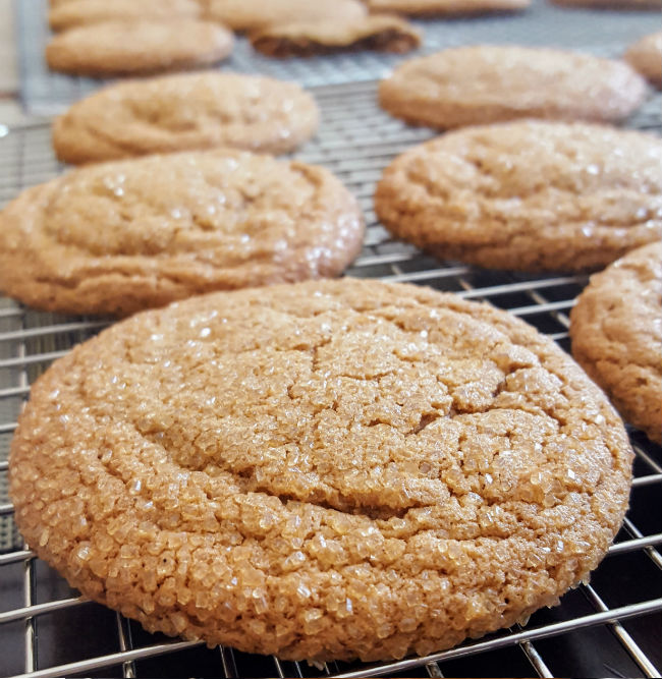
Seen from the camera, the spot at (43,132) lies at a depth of 29 cm.
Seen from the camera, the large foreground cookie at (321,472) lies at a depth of 17 cm.
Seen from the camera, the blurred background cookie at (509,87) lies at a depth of 29 cm.
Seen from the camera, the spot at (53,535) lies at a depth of 17 cm.
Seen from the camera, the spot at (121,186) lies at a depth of 23 cm.
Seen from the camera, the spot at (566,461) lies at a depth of 18 cm.
